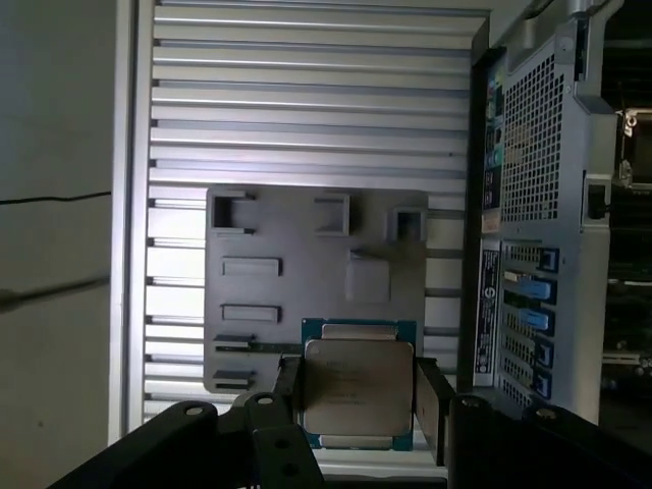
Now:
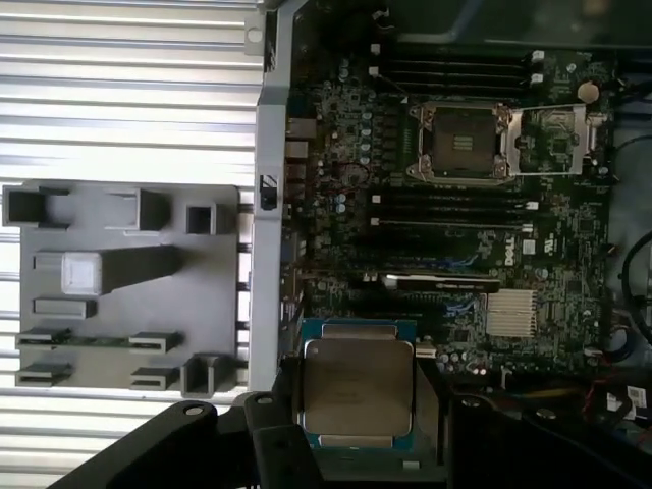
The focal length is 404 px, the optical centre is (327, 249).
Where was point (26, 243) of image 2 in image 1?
[215, 249]
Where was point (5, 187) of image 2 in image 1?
[211, 192]
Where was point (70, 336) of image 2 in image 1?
[256, 343]
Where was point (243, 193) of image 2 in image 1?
[433, 198]
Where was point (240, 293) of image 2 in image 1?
[427, 299]
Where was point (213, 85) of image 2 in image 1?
[403, 89]
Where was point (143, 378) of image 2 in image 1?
hidden
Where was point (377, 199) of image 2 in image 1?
hidden
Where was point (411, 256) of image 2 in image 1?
hidden
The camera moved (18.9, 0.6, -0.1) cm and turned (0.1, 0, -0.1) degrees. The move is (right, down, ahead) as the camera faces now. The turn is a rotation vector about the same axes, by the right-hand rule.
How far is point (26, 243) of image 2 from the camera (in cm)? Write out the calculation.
In image 1: (215, 249)
Lens distortion: small
Corrected for the turn = (215, 249) rotated by (-0.1, 0, 0.1) degrees = (215, 250)
Parallax in x = 215 - 26 = 189 px
Pixels from centre = 215 - 327 = -112 px
Depth = (focal length * move right - pixels from centre * move ahead) / parallax = (404 * 18.9 - (-112) * (-0.1)) / 189 = (7635.6 - 11.2) / 189 = 7624.4 / 189 = 40.3 cm
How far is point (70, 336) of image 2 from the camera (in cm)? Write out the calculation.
In image 1: (256, 343)
Lens distortion: small
Corrected for the turn = (256, 343) rotated by (-0.1, 0, 0.1) degrees = (256, 344)
Parallax in x = 256 - 70 = 186 px
Pixels from centre = 256 - 327 = -71 px
Depth = (focal length * move right - pixels from centre * move ahead) / parallax = (404 * 18.9 - (-71) * (-0.1)) / 186 = (7635.6 - 7.1) / 186 = 7628.5 / 186 = 41.0 cm
